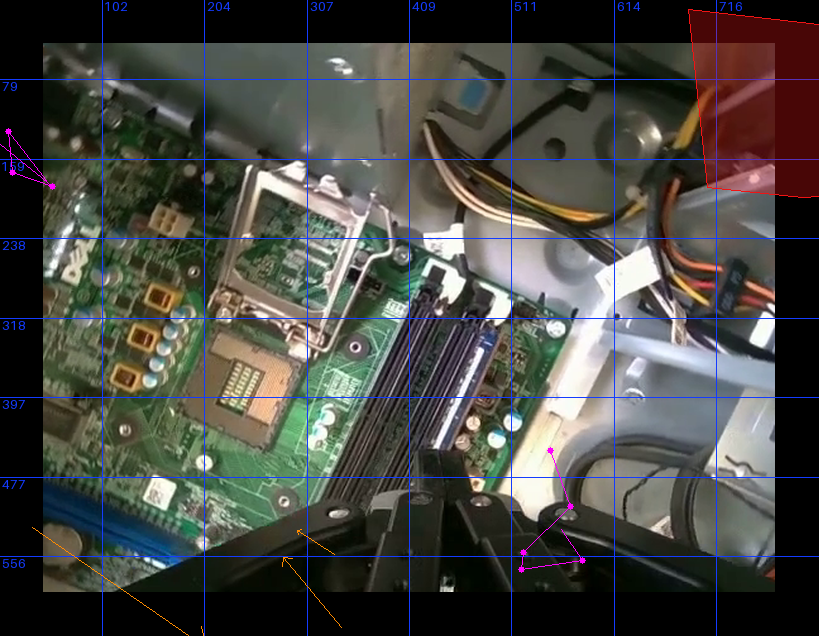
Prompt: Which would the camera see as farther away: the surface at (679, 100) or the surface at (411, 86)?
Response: the surface at (679, 100)

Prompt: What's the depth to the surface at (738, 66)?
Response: 18.0 centimetres

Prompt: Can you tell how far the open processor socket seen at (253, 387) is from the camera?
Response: 21.3 centimetres

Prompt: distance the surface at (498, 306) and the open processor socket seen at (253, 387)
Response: 10.9 centimetres

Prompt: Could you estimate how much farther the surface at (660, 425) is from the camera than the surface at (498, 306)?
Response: 3.5 centimetres

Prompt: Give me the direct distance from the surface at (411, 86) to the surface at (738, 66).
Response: 13.8 centimetres

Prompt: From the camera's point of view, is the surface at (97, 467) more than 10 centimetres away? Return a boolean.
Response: true

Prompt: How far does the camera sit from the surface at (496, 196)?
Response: 20.7 centimetres

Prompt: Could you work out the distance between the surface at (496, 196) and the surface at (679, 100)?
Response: 9.2 centimetres

